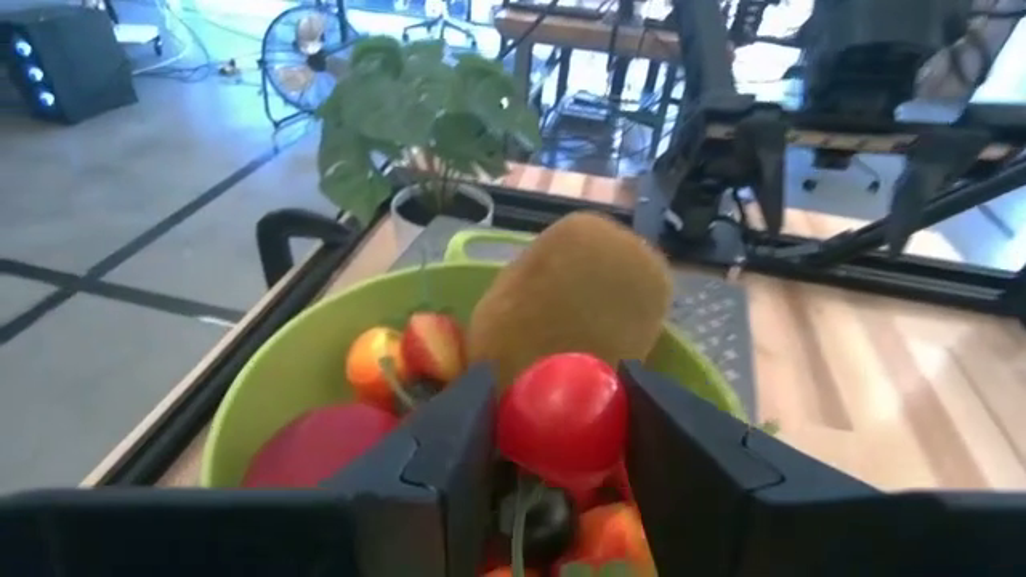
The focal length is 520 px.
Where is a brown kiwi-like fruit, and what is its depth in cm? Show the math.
Pixel: (579, 297)
Endpoints: (473, 312), (668, 275)
Size in pixels = √((668 − 473)² + (312 − 275)²) = 198 px
Actual size ≈ 6.1 cm
Depth = focal length × actual size ÷ size in pixels = 520 × 6.1 ÷ 198 = 16.0 cm
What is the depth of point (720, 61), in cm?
53.7
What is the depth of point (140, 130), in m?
2.82
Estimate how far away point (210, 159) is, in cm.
260.9
